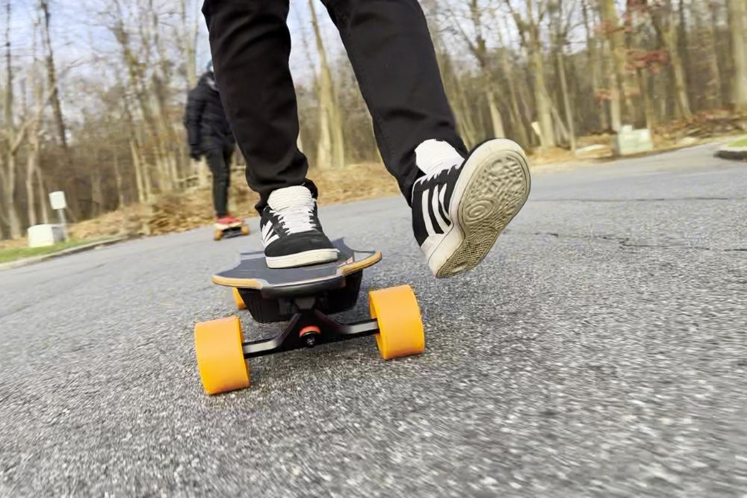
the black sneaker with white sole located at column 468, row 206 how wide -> About 12.0 centimetres
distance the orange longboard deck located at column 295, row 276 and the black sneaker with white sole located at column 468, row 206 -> About 25.9 centimetres
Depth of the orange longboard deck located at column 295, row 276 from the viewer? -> About 109.7 centimetres
